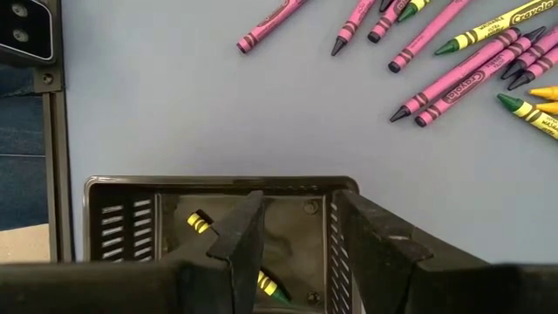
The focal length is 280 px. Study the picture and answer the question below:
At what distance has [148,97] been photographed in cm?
21.9

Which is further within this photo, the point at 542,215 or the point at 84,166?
the point at 84,166

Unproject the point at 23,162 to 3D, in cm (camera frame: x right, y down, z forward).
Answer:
(-36.2, 1.0, 40.3)

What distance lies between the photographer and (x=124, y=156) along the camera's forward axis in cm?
22.3

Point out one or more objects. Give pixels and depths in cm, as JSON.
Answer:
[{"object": "black tray", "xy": [114, 185], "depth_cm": 16.9}]

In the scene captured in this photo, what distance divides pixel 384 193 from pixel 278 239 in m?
0.079

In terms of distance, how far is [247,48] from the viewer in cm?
20.0

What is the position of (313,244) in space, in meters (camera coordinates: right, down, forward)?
(0.025, 0.061, 0.195)

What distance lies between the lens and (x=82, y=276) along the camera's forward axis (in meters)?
0.036

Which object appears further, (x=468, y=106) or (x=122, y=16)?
(x=122, y=16)

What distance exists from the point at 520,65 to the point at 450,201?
0.094 m

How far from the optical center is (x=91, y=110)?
227 mm

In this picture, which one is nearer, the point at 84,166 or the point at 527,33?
the point at 527,33

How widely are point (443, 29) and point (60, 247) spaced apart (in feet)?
1.088

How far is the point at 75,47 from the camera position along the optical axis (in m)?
0.230

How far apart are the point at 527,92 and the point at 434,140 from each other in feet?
0.205

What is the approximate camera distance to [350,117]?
19.4 centimetres

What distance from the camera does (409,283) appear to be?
0.204 feet
